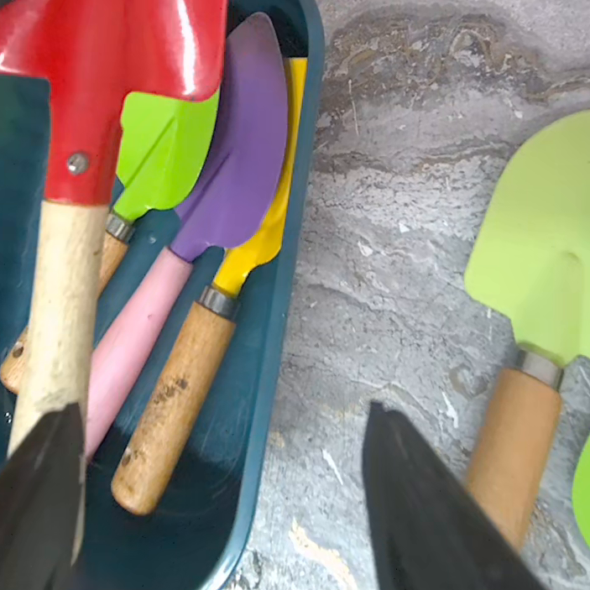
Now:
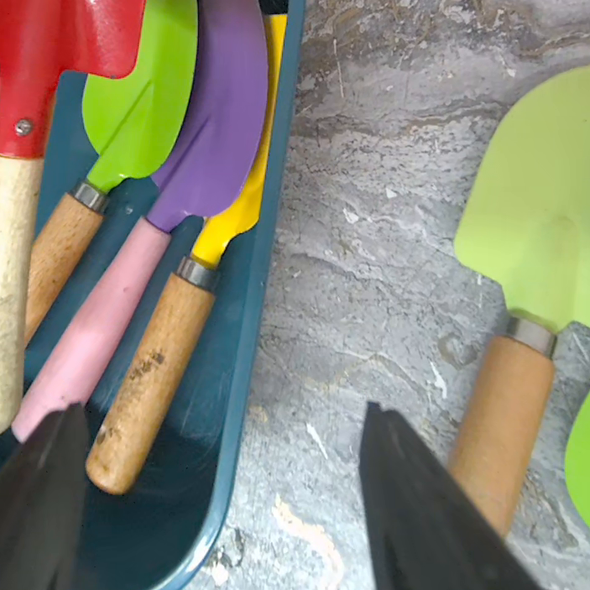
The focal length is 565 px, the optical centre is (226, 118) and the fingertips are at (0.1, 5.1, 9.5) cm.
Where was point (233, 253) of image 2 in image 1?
[254, 282]
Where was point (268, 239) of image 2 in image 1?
[289, 270]
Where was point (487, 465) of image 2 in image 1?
[497, 493]
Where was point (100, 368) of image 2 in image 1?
[124, 392]
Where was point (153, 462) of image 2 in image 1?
[174, 484]
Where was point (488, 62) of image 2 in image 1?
[497, 104]
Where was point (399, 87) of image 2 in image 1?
[411, 126]
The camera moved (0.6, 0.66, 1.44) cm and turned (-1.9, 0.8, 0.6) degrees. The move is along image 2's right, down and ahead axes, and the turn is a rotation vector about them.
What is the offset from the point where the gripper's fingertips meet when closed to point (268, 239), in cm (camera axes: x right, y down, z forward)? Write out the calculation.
Match in image 1: (289, 270)
Lens distortion: small
Without the rotation = (289, 270) rotated by (1.9, -0.8, -0.6) degrees = (282, 249)
Parallax in x = 282 - 268 = 14 px
Pixels from centre = 282 - 226 = 56 px
Depth = (focal length * move right - pixels from centre * move ahead) / parallax = (565 * 0.6 - 56 * 1.44) / 14 = (339 - 80.64) / 14 = 258.36 / 14 = 18.5 cm
Right of the camera: about 1.4 cm
Down from the camera: about 3.7 cm
Offset = (right, down, depth) - fingertips = (1.4, 3.7, 18.5) - (0.1, 5.1, 9.5) = (1.3, -1.4, 9.0) cm
Between the fingers? no
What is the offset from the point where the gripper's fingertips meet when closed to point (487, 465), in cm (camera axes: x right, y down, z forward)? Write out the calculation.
Match in image 1: (497, 493)
Lens distortion: small
Without the rotation = (497, 493) rotated by (1.9, -0.8, -0.6) degrees = (486, 462)
Parallax in y = 462 - 465 = -3 px, too small to triangulate
Depth: about 19.2 cm
Right of the camera: about 8.9 cm
Down from the camera: about 11.0 cm
Offset = (right, down, depth) - fingertips = (8.9, 11.0, 19.2) - (0.1, 5.1, 9.5) = (8.8, 5.9, 9.7) cm
Between the fingers? no
